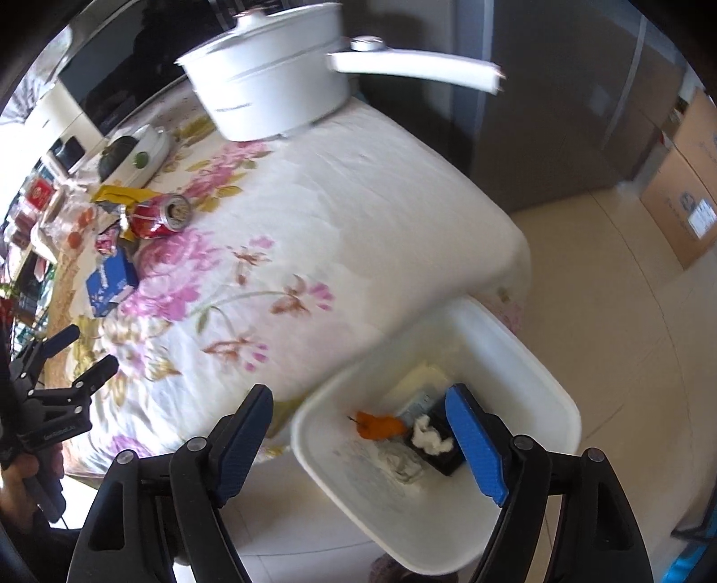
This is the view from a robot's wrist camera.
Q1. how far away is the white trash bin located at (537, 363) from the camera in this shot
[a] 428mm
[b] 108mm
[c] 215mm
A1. c

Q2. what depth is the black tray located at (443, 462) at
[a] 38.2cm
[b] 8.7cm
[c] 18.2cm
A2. a

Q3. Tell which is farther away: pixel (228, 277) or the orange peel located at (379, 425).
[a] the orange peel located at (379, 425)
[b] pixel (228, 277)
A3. a

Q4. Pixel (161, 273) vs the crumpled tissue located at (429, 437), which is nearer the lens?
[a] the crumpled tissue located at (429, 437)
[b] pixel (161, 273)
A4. b

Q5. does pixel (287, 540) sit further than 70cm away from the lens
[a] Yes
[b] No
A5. b

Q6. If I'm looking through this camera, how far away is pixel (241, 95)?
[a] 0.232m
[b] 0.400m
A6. a

